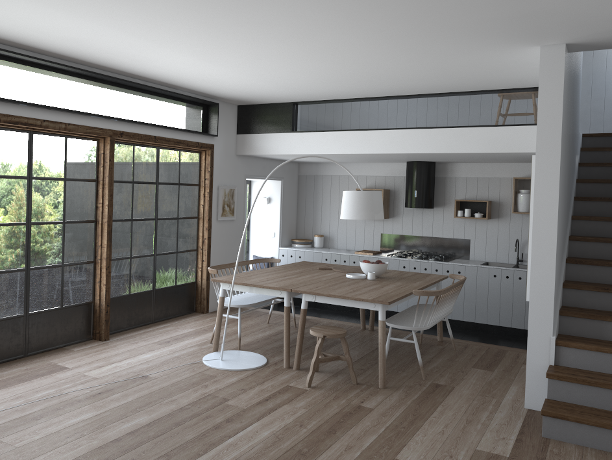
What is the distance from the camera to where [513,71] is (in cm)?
547

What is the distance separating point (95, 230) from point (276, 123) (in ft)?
9.48

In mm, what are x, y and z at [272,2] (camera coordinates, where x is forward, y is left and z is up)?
(3572, 218, 1443)

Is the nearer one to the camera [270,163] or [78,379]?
[78,379]

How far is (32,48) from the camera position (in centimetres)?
485

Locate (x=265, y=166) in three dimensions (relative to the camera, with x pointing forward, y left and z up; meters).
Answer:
(8.74, 0.62, 0.97)

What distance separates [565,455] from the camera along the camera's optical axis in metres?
3.91

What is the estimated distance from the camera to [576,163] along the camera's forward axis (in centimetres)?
643

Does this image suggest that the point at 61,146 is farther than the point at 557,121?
Yes

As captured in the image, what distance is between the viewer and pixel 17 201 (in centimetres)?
513

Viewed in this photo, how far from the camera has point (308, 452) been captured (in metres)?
3.72

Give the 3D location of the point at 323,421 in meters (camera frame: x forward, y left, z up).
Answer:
(4.22, -0.13, -1.38)

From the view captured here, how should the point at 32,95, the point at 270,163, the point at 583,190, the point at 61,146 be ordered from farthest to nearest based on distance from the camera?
the point at 270,163 > the point at 583,190 > the point at 61,146 > the point at 32,95

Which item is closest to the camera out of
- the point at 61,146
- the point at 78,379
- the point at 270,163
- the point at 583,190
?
the point at 78,379

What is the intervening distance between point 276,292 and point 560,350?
2.42 metres

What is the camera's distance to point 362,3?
3586 mm

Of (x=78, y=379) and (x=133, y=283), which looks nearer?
(x=78, y=379)

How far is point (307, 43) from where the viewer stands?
4557 mm

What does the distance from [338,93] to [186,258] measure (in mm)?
2844

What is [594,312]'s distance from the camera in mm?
4859

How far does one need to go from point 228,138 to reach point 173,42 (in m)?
3.24

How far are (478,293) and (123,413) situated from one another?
5.24m

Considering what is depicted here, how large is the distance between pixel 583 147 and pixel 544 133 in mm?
2773
